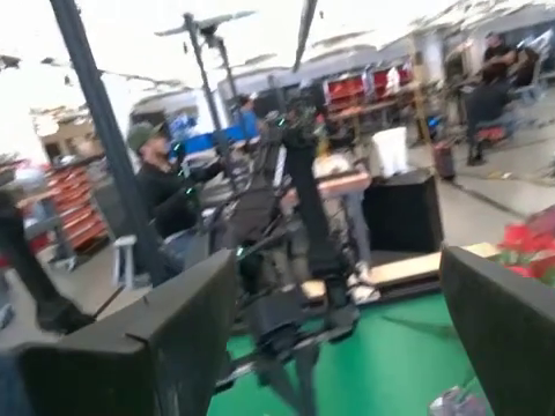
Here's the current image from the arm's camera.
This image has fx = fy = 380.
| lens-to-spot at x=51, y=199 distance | 14.5 ft |
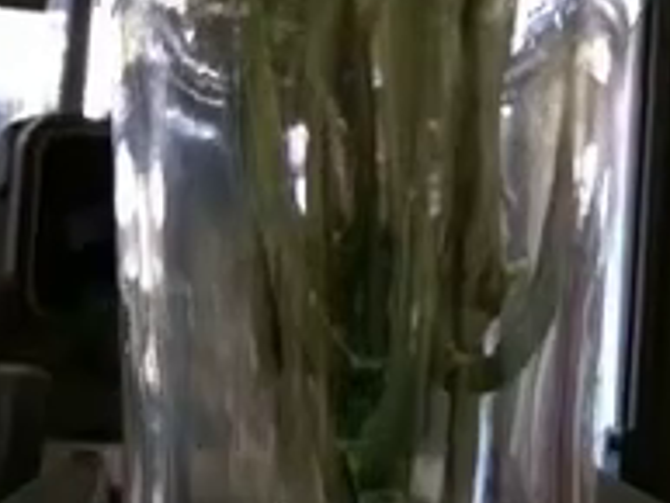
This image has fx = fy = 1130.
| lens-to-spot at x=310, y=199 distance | 0.3 ft |
